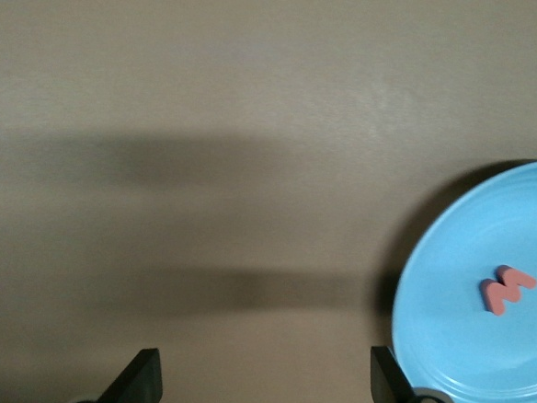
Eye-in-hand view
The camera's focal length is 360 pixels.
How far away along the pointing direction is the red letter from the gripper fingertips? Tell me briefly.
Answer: Something like 2.9 inches.
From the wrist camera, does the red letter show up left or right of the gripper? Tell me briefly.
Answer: Right!
